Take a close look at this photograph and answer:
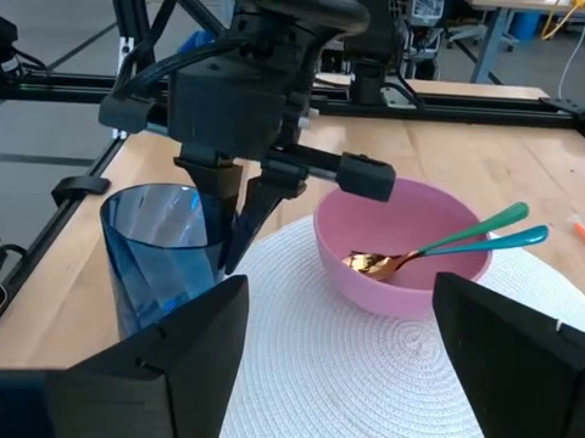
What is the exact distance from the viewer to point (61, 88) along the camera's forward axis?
0.664 meters

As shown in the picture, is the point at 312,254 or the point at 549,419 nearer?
the point at 549,419

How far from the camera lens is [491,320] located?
0.252 feet

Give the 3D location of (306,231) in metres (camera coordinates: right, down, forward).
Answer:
(0.015, 0.014, 0.430)

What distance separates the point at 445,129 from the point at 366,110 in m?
0.132

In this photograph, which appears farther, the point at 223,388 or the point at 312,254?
the point at 312,254

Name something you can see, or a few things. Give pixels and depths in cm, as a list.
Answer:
- round pink bowl (399, 274): 37.6 cm

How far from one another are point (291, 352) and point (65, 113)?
2.623 m

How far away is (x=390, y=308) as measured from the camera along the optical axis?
11.98 inches

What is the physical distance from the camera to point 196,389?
0.226ft

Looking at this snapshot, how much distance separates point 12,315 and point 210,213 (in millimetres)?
218

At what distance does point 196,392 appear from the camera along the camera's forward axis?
0.227ft

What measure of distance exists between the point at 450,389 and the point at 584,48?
193.52 inches

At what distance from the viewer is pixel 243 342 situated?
9.8cm

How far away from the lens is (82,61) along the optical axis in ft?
9.820

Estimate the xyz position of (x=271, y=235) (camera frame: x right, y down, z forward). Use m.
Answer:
(-0.023, 0.018, 0.423)

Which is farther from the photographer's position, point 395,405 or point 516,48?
point 516,48

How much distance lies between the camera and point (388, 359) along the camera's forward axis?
31.5 centimetres
